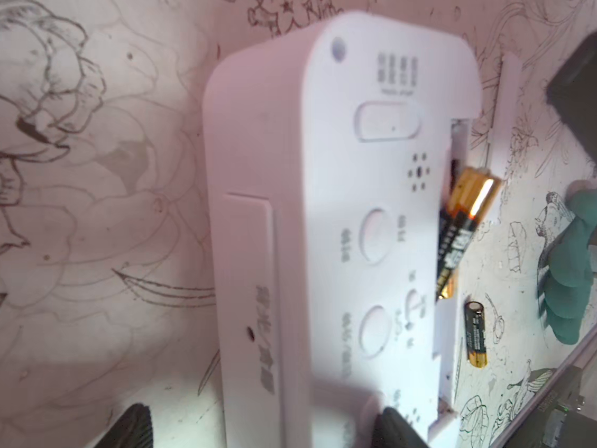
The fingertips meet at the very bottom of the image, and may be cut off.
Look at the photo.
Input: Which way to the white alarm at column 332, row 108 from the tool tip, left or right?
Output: Pretty sure it's right.
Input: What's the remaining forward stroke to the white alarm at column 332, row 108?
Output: Roughly 11 mm.
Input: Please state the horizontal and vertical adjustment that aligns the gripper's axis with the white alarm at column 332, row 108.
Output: It's 13 mm to the right and 76 mm up in the gripper's frame.
